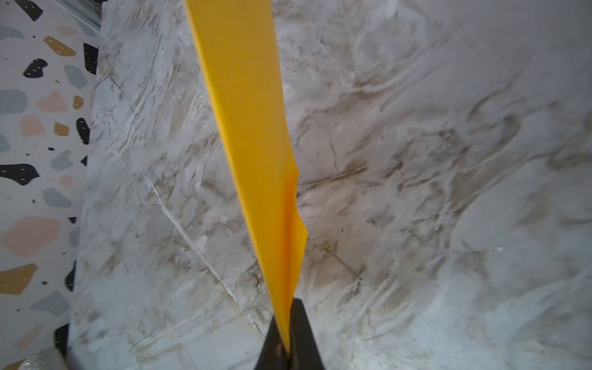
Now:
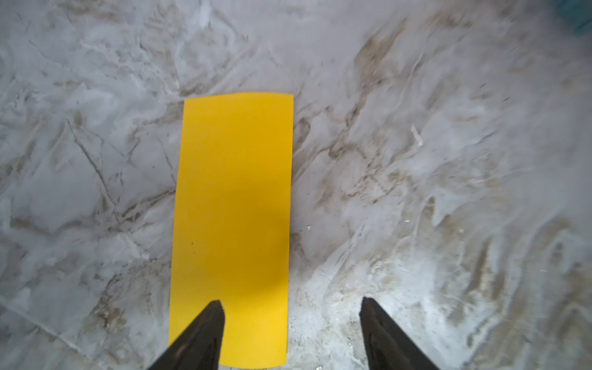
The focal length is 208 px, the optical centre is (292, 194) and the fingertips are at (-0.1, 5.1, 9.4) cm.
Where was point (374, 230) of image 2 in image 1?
out of view
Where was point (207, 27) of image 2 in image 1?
[393, 16]
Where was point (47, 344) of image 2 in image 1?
[212, 284]
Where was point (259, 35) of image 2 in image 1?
[458, 20]
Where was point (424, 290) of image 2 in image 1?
out of view
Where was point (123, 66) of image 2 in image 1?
[303, 60]
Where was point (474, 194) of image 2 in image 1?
out of view
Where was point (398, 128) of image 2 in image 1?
out of view
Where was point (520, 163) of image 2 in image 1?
out of view
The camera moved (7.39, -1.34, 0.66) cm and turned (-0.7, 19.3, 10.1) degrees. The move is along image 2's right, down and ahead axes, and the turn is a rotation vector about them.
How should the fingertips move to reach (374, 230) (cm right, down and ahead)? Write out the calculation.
Match in image 1: out of view, so can't triangulate
Estimated depth ≈ 16.3 cm
Right of the camera ≈ 6.4 cm
Down from the camera ≈ 2.6 cm
Offset = (right, down, depth) - fingertips = (6.4, 2.6, 16.3) - (-0.1, 5.1, 9.4) = (6.5, -2.5, 6.9) cm
Between the fingers? no
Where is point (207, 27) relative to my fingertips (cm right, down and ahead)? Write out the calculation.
Match in image 1: (393, 16)
Lens distortion: small
With the camera's turn undone = (393, 16) rotated by (0.7, -19.3, -10.1) degrees = (287, 17)
Shift in x = 287 - 207 = 80 px
Pixels from centre = 287 - 292 = -5 px
Depth = (focal length * move right - pixels from centre * move ahead) / shift = (208 * 7.39 - (-5) * 0.66) / 80 = (1537.12 - (-3.3)) / 80 = 1540.42 / 80 = 19.3 cm
Right of the camera ≈ -7.8 cm
Down from the camera ≈ -14.5 cm
Offset = (right, down, depth) - fingertips = (-7.8, -14.5, 19.3) - (-0.1, 5.1, 9.4) = (-7.7, -19.6, 9.9) cm
Between the fingers? no
